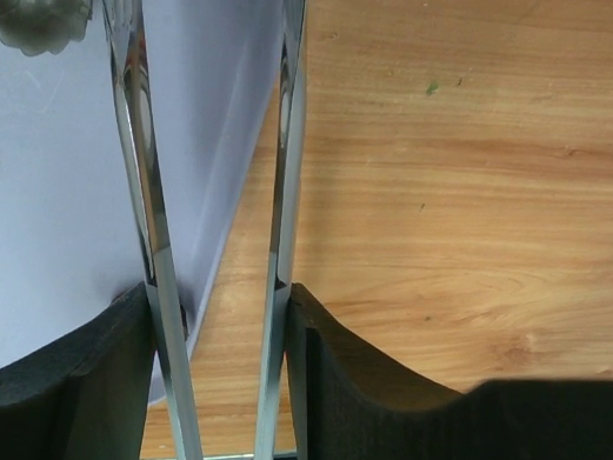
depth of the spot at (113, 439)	9 centimeters
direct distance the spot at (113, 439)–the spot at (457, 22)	15 centimeters
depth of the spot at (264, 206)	20 centimeters
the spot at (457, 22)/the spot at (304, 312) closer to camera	The spot at (304, 312)
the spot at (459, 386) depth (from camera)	33 centimeters
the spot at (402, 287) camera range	25 centimeters
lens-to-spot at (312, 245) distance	22 centimeters
